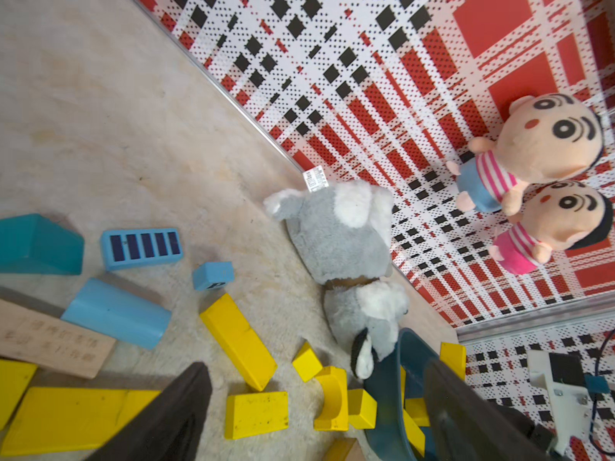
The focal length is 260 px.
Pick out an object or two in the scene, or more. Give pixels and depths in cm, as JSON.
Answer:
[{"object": "pale bare-wood plank", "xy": [30, 335], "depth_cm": 16.3}]

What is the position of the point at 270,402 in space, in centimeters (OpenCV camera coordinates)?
(-3.5, 15.5, 25.2)

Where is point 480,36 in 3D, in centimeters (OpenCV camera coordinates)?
(23.5, -24.8, 34.2)

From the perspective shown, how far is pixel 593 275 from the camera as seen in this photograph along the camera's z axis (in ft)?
1.879

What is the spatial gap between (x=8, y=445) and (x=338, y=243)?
0.928 ft

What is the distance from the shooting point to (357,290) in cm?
32.9

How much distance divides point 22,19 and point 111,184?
16.6 centimetres

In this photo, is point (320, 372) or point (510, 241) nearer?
point (320, 372)

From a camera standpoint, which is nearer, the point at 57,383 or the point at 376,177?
the point at 57,383

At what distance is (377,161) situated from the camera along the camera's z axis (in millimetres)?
508

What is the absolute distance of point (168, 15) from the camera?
40.3cm

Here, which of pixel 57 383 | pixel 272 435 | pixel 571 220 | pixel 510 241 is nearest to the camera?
pixel 57 383

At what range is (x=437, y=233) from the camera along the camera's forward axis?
1.977 feet

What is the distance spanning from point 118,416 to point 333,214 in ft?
0.828

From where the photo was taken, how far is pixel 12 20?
24.0 centimetres

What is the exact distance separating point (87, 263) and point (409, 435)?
43.9 cm

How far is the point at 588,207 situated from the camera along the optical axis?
0.375 m

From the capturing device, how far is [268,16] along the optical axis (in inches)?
14.99
